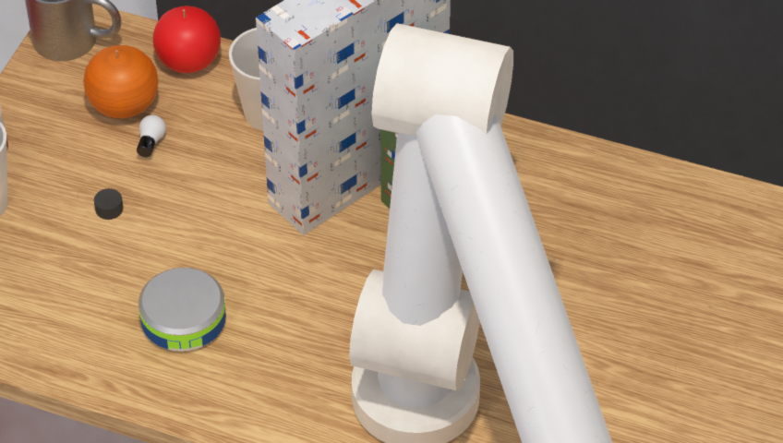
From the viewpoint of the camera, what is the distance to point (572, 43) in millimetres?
2699

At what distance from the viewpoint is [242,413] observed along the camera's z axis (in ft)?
7.177

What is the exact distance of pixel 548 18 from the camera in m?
2.682

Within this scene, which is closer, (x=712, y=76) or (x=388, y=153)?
(x=388, y=153)

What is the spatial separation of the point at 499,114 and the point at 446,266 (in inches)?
5.95

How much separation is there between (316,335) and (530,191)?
0.951 ft

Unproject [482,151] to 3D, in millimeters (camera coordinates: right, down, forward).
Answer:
(77, -59, 1926)

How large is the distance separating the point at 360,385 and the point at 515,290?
1.037 feet

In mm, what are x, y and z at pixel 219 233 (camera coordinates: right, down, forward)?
(-177, 12, 2334)

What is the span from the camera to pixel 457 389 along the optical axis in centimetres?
209.9

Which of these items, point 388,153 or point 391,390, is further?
point 388,153

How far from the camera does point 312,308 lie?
227.0 centimetres

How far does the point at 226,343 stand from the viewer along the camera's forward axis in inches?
88.26

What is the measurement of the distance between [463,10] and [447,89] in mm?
810

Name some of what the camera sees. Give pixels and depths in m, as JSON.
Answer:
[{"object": "bulb", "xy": [150, 134], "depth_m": 2.393}, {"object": "mug", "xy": [67, 27], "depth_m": 2.457}]

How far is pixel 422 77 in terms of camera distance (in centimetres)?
193.0

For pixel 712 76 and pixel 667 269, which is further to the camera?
pixel 712 76

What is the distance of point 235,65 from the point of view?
92.95 inches
